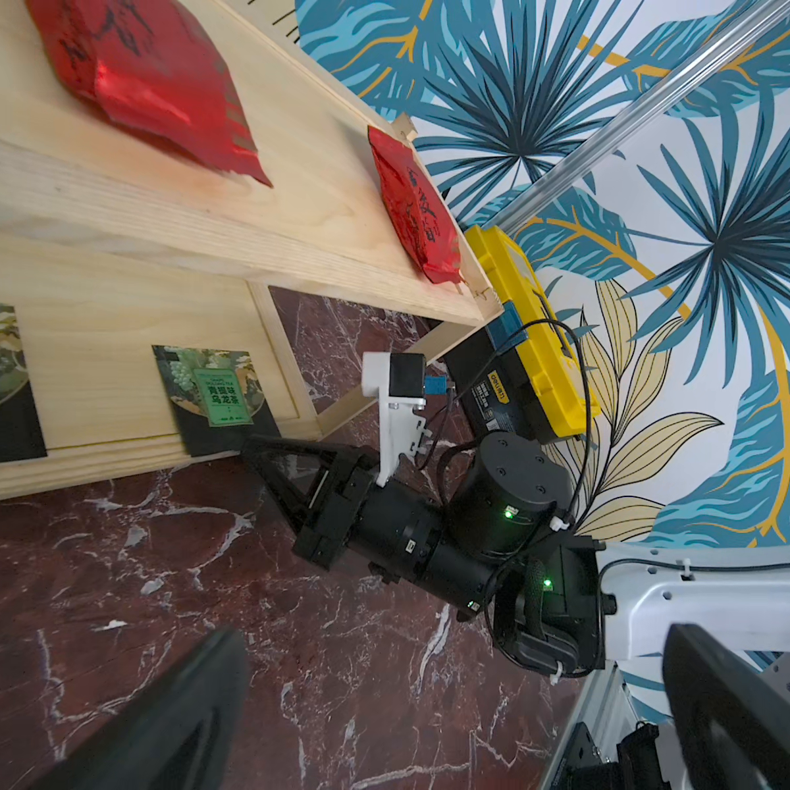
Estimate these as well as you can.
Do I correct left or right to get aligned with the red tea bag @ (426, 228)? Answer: Left.
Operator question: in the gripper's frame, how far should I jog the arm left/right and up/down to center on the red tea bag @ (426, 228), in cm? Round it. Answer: Shift 2cm to the left and 5cm up.
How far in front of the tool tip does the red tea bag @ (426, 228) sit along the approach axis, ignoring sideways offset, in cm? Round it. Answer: Roughly 23cm ahead of the tips.
